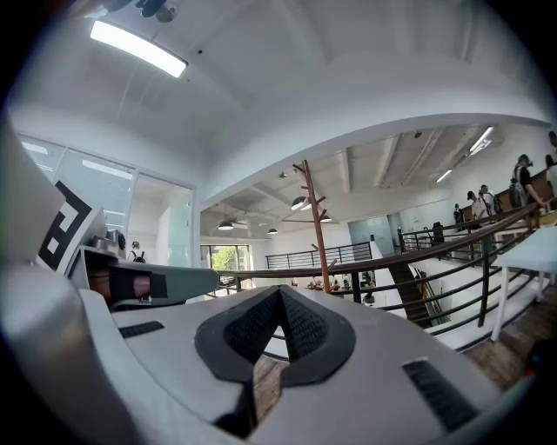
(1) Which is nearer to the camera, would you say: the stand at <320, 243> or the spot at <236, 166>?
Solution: stand at <320, 243>
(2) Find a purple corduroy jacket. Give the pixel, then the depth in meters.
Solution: Purple corduroy jacket not found.
